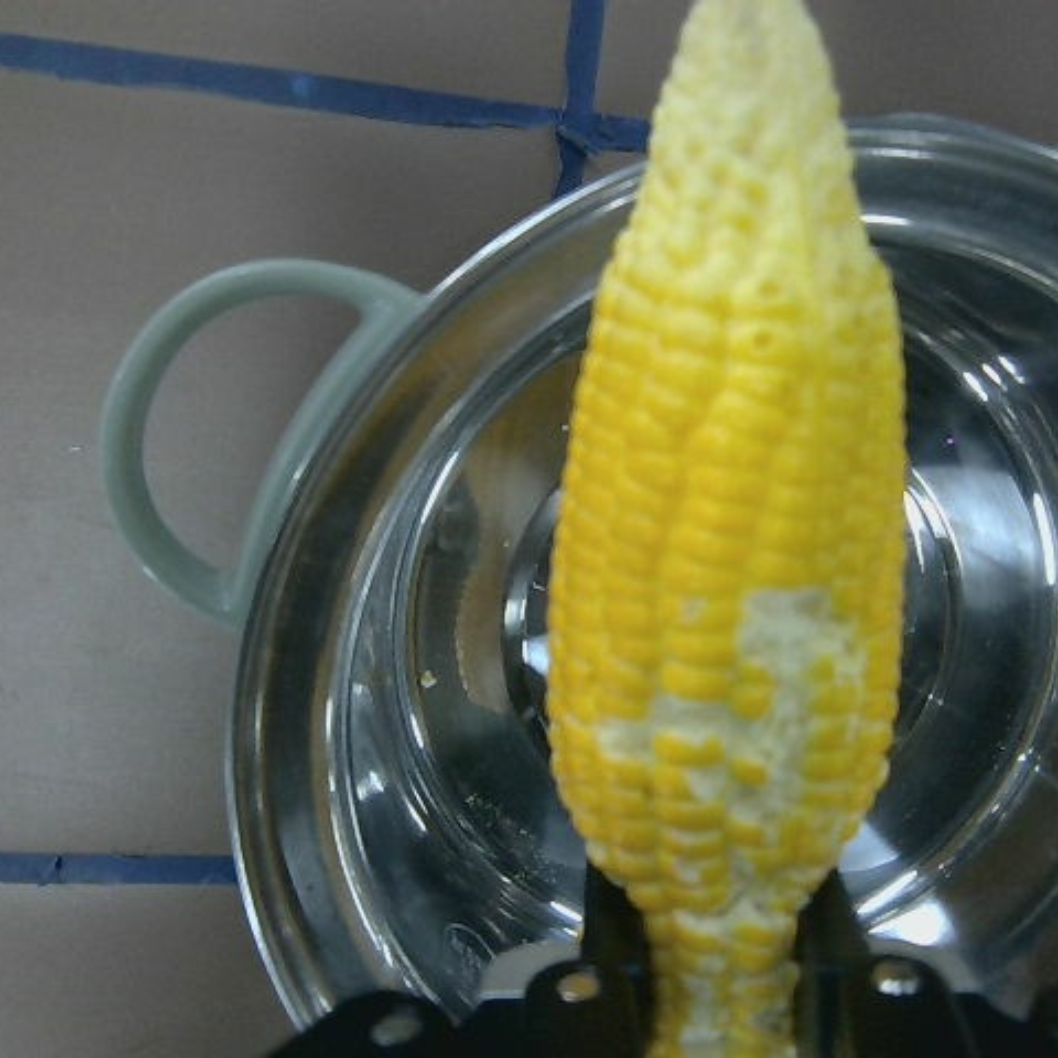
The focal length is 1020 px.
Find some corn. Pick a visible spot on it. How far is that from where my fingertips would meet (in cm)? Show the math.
Where the fingertips would meet: pixel (704, 898), depth ~ 16.0 cm
Corn: pixel (730, 567), depth ~ 12.9 cm
Ahead = object depth - fingertip depth = 12.9 - 16.0 = -3.1 cm
Right of the fingertips ~ 0.1 cm
Down from the fingertips ~ -5.3 cm
Straight-line distance = sqrt(ahead**2 + right**2 + down**2) = sqrt((-3.1)**2 + 0.1**2 + (-5.3)**2) = 6.1 cm
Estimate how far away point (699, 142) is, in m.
0.121
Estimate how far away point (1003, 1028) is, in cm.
10.6
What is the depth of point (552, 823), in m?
0.284
